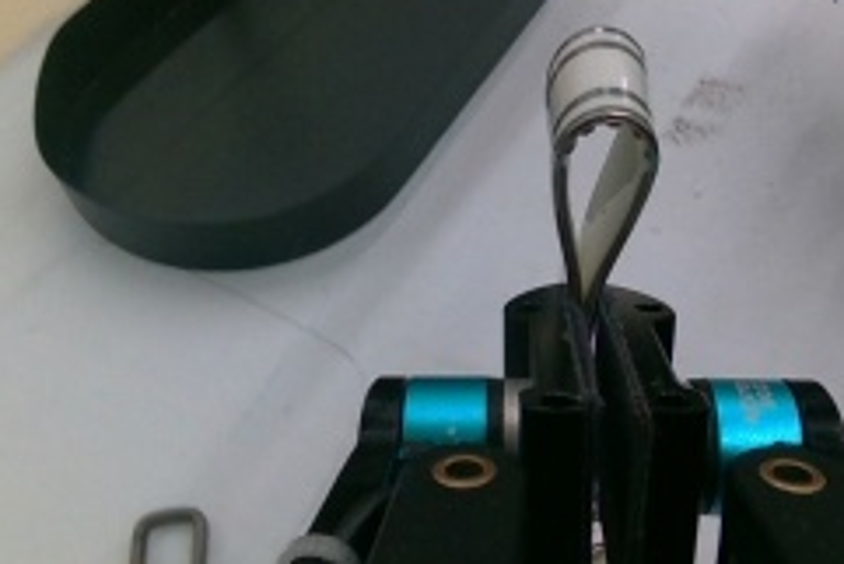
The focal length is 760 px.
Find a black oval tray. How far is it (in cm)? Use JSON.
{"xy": [295, 89], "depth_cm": 33.8}
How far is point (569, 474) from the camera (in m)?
0.08
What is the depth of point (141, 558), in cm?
22.8
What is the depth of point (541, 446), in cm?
8.3
